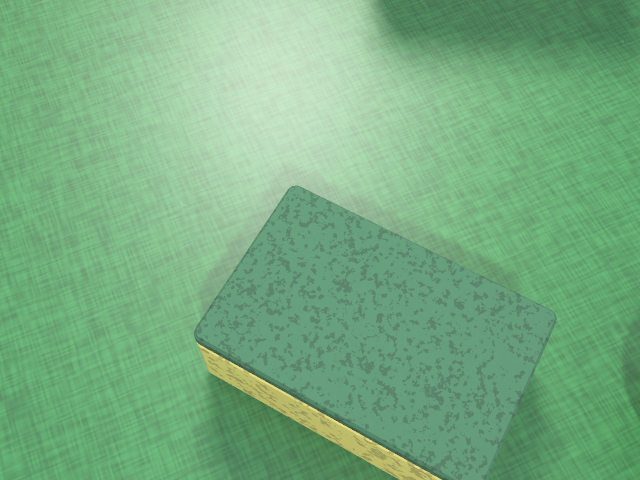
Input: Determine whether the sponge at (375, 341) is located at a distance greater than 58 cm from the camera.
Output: no
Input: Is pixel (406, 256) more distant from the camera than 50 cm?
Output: no
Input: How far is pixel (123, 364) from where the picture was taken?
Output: 29.6 cm
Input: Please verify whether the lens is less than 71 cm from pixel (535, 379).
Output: yes
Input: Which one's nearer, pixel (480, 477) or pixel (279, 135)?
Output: pixel (480, 477)
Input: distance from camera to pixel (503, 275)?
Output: 31.5 cm
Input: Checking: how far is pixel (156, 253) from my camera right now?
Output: 31.7 cm
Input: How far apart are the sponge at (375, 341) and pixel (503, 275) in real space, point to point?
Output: 8.2 cm
